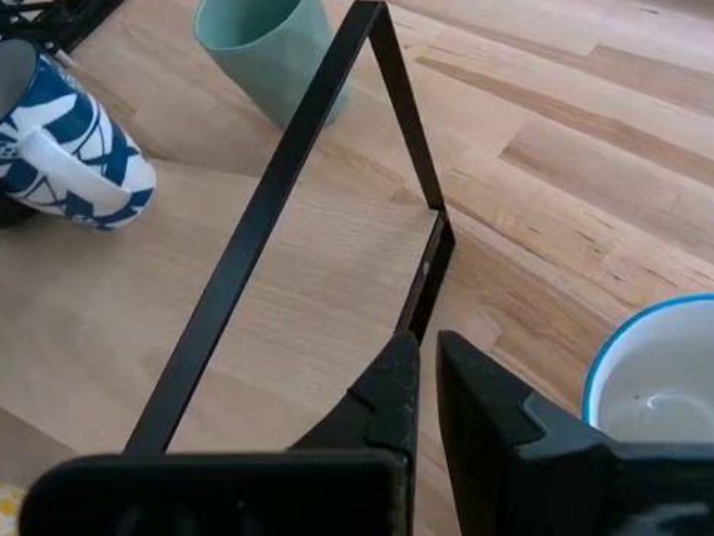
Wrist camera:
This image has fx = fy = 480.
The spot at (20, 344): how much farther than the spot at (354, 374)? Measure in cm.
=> 9.1 cm, approximately.
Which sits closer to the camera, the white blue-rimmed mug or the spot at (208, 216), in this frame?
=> The white blue-rimmed mug.
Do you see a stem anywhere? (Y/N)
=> N.
